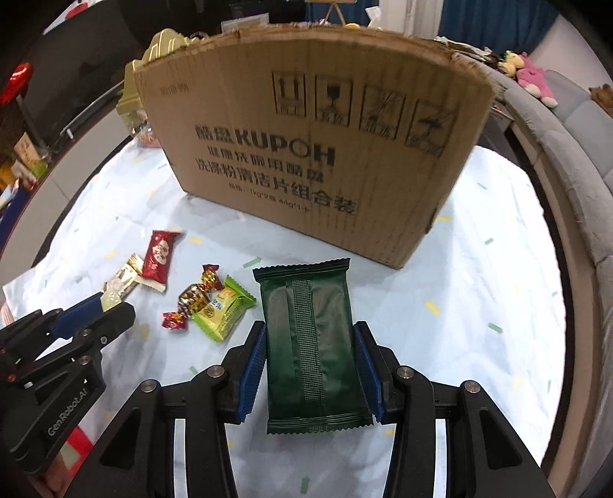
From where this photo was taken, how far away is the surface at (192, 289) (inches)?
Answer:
6.2 inches
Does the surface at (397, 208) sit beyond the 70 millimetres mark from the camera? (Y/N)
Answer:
Y
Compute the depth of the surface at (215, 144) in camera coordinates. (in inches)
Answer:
5.4 inches
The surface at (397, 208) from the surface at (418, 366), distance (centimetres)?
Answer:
10.8 centimetres
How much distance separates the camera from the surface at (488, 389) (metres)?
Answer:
0.125 metres
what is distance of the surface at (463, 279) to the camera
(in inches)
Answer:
6.7 inches
